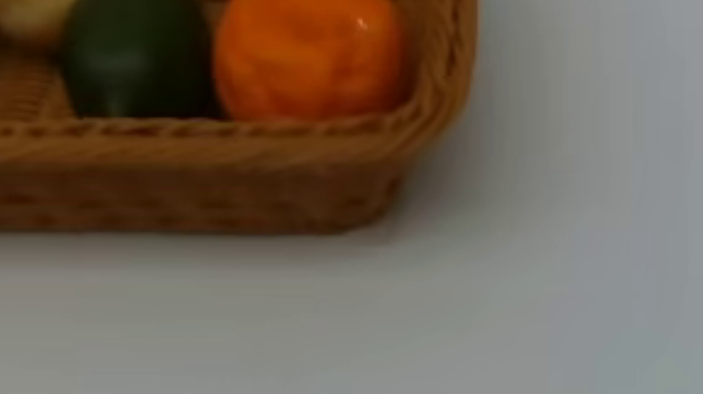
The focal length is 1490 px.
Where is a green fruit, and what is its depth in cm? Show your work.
Location: (138, 40)
Endpoints: (62, 45), (209, 45)
Apparent span = 209 - 62 = 147 px
Physical span ≈ 5.4 cm
Depth = focal length · physical span / apparent span = 1490 · 5.4 / 147 = 54.7 cm
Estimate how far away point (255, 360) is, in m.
0.513
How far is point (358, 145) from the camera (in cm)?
49.4
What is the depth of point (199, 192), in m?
0.531
